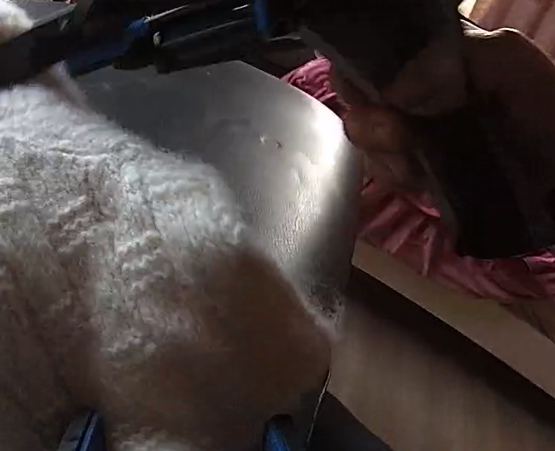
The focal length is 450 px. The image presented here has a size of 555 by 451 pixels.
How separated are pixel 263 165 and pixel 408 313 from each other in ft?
3.39

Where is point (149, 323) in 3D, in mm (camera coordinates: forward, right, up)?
(113, -33, -26)

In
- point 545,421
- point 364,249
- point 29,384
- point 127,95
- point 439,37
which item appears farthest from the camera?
point 545,421

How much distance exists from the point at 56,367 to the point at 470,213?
15.2 centimetres

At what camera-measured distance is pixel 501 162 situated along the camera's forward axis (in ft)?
0.51

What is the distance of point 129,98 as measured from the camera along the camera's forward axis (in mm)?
368

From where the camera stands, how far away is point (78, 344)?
0.11m

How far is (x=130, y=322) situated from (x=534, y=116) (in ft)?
0.50

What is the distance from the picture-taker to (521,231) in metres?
0.17

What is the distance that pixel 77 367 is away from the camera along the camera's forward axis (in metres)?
0.11

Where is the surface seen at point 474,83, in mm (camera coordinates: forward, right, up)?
(142, 70, 51)

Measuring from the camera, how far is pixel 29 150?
0.12 meters

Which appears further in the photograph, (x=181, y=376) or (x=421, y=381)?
(x=421, y=381)

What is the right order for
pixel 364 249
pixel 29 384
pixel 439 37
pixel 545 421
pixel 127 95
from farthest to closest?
pixel 545 421, pixel 364 249, pixel 127 95, pixel 439 37, pixel 29 384

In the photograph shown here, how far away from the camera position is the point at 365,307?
47.58 inches

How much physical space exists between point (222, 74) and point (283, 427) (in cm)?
47.0

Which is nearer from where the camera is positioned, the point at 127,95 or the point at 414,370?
the point at 127,95

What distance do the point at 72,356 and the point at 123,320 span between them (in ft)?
0.06

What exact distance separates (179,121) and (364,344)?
0.88 metres

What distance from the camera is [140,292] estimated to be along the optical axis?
0.12 metres

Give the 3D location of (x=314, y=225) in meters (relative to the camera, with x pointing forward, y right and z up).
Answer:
(0.323, 0.027, 0.000)

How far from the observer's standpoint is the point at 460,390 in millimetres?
1142

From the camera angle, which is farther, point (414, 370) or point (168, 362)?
point (414, 370)
